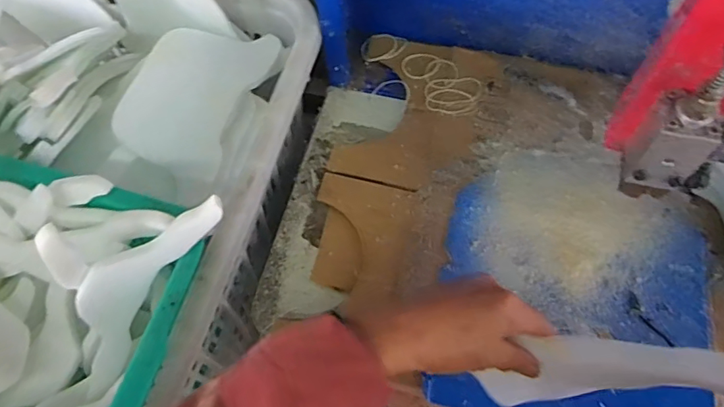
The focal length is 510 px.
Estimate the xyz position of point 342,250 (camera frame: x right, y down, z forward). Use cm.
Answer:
(-2.3, 5.8, 62.7)

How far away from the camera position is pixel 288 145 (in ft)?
2.416

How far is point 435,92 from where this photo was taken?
71.3 centimetres

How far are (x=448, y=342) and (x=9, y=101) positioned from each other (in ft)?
1.982

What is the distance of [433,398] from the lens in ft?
1.788

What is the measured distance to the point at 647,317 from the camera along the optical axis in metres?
0.567

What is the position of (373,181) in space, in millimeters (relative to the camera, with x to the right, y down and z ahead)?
(15, -29, 664)

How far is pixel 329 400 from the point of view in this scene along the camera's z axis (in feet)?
1.062

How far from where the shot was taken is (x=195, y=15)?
678mm

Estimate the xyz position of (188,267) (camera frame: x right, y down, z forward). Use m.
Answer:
(-0.158, 0.058, 0.468)

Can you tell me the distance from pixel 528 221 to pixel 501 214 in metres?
0.033

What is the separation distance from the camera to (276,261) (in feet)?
2.079

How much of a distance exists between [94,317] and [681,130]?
500mm

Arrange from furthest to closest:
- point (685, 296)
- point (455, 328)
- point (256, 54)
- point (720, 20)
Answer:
1. point (256, 54)
2. point (685, 296)
3. point (455, 328)
4. point (720, 20)

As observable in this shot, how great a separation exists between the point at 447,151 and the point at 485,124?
0.068 m

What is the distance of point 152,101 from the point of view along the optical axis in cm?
61.4

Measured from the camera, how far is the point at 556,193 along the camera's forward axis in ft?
2.072

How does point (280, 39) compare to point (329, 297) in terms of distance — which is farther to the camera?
point (280, 39)

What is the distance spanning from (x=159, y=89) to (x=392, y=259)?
350 millimetres

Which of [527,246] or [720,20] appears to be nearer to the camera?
[720,20]

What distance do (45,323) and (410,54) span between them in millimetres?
570

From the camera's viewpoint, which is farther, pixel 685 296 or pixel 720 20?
pixel 685 296

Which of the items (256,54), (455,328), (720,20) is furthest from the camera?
(256,54)
